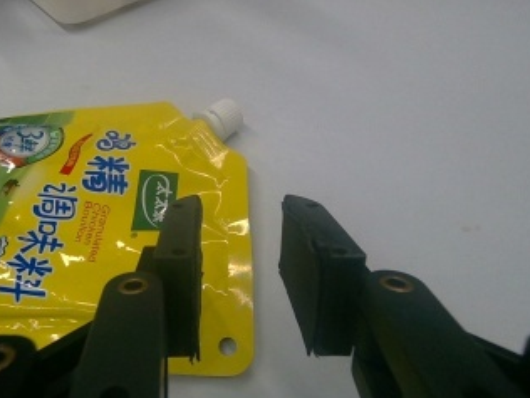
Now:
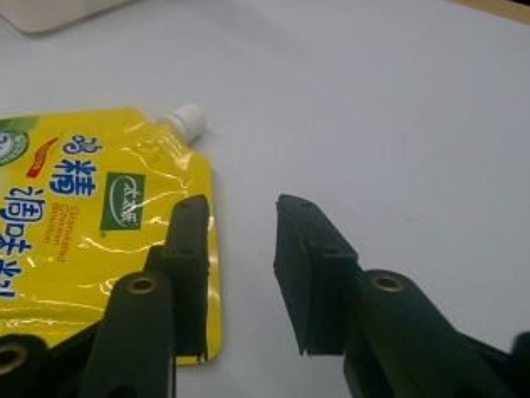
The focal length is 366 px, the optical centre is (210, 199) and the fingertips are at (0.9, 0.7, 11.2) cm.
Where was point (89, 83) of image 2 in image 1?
[125, 76]
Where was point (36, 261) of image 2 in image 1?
[67, 260]
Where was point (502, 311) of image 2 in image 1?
out of view
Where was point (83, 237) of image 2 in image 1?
[114, 237]
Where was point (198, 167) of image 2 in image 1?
[233, 165]
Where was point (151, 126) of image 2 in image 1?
[186, 122]
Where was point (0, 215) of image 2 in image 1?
[34, 212]
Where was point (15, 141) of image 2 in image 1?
[51, 137]
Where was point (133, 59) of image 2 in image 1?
[169, 52]
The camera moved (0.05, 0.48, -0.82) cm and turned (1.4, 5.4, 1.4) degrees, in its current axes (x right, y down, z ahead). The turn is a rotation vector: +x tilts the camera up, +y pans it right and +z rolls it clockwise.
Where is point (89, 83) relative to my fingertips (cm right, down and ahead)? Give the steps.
In image 1: (125, 76)
Lens distortion: small
With the camera's turn undone = (125, 76) rotated by (-1.4, -5.4, -1.4) degrees = (86, 85)
Shift in x = 86 - 89 = -3 px, too small to triangulate
Depth by eye ≈ 26.8 cm
Right of the camera = (x - centre x) × depth / focal length = (89 - 210) × 26.8 / 366 = -8.9 cm
Down from the camera = (y - centre y) × depth / focal length = (83 - 199) × 26.8 / 366 = -8.5 cm
Offset = (right, down, depth) - fingertips = (-8.9, -8.5, 26.8) - (0.9, 0.7, 11.2) = (-9.8, -9.2, 15.6) cm
If I closed now, would that point be between the fingertips? no
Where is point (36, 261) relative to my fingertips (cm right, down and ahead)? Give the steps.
In image 1: (67, 260)
Lens distortion: small
With the camera's turn undone = (67, 260) rotated by (-1.4, -5.4, -1.4) degrees = (27, 276)
Shift in y = 276 - 261 = 15 px
Pixels from centre = 276 - 199 = 77 px
Depth = (focal length × move down - pixels from centre × move ahead) / shift = (366 × 0.48 - 77 × (-0.82)) / 15 = (175.68 - (-63.14)) / 15 = 238.82 / 15 = 15.9 cm
Right of the camera = (x - centre x) × depth / focal length = (36 - 210) × 15.9 / 366 = -7.6 cm
Down from the camera = (y - centre y) × depth / focal length = (261 - 199) × 15.9 / 366 = 2.7 cm
Offset = (right, down, depth) - fingertips = (-7.6, 2.7, 15.9) - (0.9, 0.7, 11.2) = (-8.5, 2.0, 4.7) cm
If I closed now, would that point be between the fingertips? no
